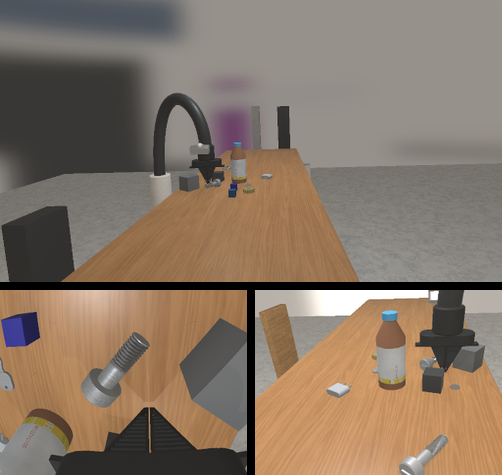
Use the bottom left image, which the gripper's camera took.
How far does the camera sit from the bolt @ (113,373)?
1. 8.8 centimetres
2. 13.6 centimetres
2.
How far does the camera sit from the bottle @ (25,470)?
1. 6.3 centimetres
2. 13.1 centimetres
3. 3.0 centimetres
2.
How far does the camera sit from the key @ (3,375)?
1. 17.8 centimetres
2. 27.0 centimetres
1.
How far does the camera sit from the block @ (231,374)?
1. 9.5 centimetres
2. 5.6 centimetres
1.
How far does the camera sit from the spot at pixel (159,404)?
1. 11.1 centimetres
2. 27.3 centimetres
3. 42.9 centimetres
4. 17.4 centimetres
4.
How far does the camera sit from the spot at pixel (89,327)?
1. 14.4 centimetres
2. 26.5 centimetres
1.
